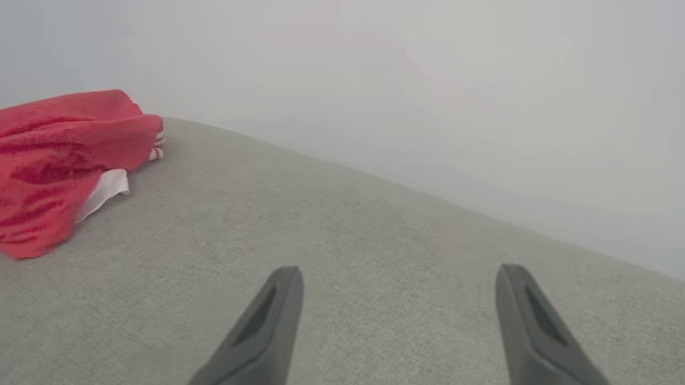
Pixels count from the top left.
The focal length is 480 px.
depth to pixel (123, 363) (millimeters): 279
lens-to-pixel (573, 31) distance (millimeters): 415
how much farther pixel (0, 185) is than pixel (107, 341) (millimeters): 63
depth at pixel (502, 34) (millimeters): 453
